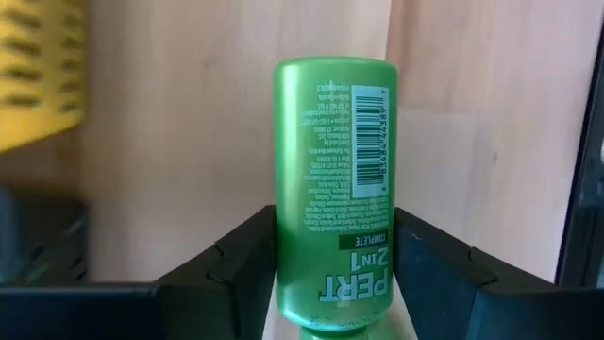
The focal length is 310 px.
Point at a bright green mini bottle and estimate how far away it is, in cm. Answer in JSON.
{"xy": [334, 179], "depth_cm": 8.8}
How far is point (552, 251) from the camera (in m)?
0.147
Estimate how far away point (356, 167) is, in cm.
8.8
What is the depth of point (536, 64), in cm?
13.7
